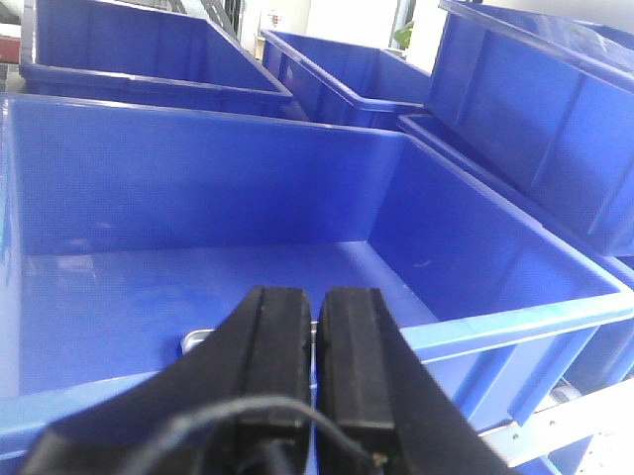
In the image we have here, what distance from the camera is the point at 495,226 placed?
52.2 cm

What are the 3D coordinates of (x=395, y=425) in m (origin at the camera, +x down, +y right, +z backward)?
(0.030, 0.013, -0.070)

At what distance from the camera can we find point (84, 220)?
1.693 ft

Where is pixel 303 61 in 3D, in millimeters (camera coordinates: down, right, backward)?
(-276, -2, -883)

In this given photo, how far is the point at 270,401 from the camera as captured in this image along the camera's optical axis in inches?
2.97

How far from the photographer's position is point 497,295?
0.52m

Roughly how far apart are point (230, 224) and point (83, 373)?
239 mm

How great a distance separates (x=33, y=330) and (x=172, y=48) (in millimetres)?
719

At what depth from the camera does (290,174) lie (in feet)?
1.97

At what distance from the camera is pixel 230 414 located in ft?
0.23

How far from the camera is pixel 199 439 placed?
0.06 m

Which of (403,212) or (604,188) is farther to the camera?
(403,212)

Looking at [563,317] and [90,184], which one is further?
[90,184]

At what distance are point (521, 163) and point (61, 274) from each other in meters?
0.56

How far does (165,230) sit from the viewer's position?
56.4cm

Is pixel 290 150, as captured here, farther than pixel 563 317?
Yes
